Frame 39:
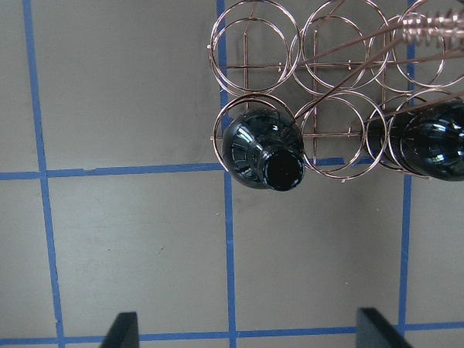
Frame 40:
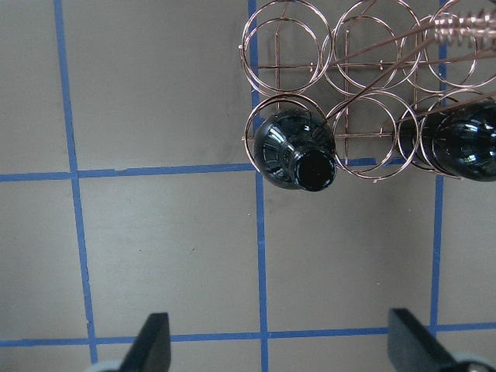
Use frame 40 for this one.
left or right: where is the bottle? Right.
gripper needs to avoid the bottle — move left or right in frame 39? Left.
